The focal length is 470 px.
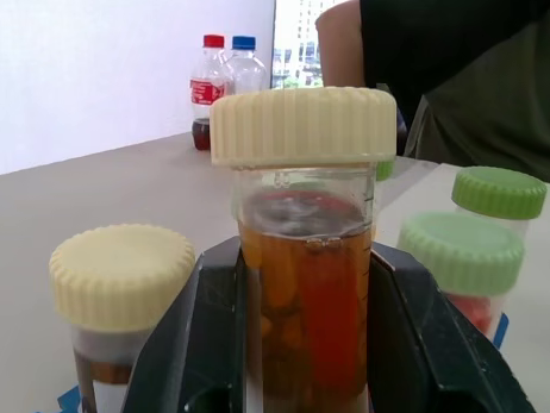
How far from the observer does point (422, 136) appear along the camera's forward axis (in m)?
0.99

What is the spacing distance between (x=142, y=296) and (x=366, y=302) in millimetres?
47

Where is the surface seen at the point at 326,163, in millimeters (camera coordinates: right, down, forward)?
(8, -7, 74)

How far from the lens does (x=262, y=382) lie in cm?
8.8

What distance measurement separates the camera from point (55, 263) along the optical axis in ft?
0.35

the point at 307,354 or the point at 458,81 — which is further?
the point at 458,81

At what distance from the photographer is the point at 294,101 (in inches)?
2.84

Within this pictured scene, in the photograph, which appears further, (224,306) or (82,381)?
(82,381)

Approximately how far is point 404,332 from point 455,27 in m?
0.95

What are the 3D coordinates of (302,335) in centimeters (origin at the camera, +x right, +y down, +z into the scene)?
(0.5, 2.2, 8.1)

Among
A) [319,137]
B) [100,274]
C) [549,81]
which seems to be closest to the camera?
[319,137]

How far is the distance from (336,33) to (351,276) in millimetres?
999

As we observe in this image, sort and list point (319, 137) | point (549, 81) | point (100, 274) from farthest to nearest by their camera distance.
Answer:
1. point (549, 81)
2. point (100, 274)
3. point (319, 137)

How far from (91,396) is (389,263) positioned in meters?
0.08

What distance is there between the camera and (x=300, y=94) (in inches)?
2.84

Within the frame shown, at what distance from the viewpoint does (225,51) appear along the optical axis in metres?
0.67

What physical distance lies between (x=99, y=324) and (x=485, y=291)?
0.10 meters

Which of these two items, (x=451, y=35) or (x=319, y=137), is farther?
(x=451, y=35)

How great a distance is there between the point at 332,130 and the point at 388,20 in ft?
3.15

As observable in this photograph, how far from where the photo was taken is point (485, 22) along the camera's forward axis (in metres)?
0.89

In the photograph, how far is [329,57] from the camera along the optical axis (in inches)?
40.40

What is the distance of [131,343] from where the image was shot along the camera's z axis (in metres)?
0.10

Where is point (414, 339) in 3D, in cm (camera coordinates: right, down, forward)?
(2.0, 1.9, 6.7)
